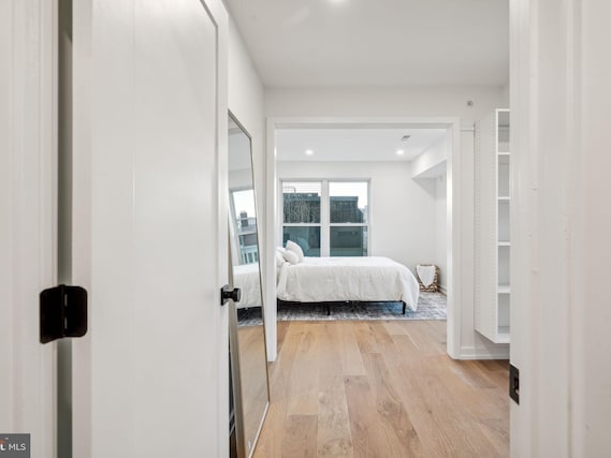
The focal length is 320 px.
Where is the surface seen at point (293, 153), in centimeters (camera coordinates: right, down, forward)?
(-23, -142, 607)

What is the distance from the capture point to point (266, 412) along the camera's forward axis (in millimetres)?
2151

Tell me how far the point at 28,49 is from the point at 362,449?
2.10 metres

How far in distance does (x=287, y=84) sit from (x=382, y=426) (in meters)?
2.90

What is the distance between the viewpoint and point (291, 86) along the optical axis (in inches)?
123

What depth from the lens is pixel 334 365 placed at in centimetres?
286

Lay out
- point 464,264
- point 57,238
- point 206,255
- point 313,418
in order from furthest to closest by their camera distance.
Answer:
point 464,264 → point 313,418 → point 206,255 → point 57,238

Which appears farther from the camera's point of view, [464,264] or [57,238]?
[464,264]

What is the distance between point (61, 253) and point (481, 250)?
10.5ft

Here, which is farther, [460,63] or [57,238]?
[460,63]

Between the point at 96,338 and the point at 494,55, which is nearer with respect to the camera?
the point at 96,338

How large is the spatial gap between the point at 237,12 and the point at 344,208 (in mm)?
5217

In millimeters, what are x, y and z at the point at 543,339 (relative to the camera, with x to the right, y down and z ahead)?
(464, 216, 637)

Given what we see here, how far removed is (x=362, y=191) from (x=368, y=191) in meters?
0.14

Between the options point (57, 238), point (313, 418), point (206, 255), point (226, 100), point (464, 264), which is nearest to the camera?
point (57, 238)

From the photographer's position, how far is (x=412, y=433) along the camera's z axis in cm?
192

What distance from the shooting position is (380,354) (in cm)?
311

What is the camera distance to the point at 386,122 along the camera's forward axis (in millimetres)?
3145

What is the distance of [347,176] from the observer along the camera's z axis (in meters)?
6.87

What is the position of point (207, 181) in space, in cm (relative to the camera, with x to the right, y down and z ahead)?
(-34, -17, 112)

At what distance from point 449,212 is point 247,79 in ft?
7.31

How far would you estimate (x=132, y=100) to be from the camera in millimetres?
670

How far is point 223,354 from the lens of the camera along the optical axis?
4.11 feet
